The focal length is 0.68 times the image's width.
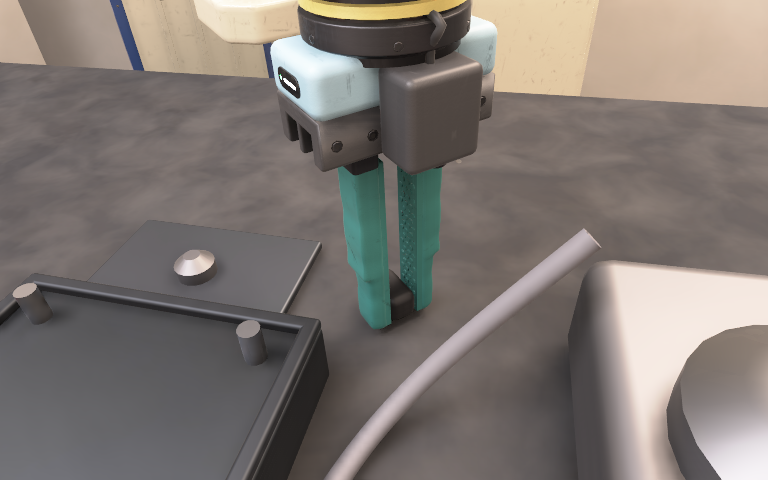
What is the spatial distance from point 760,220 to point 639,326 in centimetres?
21.5

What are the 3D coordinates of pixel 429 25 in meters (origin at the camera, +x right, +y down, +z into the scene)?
(0.015, -0.070, 0.171)

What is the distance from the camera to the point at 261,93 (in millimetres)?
552

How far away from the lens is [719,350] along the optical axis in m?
0.169

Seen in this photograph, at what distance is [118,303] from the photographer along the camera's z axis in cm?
25.9

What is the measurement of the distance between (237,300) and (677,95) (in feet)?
6.384

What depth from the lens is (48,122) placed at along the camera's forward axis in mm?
517

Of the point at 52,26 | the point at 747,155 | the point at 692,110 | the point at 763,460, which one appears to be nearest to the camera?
the point at 763,460

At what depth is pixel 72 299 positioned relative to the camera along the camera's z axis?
26.5 cm

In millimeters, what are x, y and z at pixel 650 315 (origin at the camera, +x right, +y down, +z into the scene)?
(105, 30, 208)

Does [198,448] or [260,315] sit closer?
[198,448]

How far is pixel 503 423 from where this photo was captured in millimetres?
240

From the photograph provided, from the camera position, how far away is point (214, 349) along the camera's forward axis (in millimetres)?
235

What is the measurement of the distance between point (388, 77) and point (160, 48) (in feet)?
3.848

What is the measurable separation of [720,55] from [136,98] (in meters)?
1.836

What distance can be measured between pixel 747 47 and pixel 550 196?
1.760 metres

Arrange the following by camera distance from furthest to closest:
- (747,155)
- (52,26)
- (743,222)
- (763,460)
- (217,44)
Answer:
(52,26) > (217,44) > (747,155) > (743,222) > (763,460)

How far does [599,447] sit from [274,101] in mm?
454

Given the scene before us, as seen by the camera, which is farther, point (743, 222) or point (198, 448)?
point (743, 222)

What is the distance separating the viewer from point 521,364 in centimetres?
26.5

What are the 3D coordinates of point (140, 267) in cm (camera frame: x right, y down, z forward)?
(-15.2, 1.7, 32.8)

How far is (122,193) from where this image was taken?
40.8cm

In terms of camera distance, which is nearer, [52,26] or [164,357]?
[164,357]
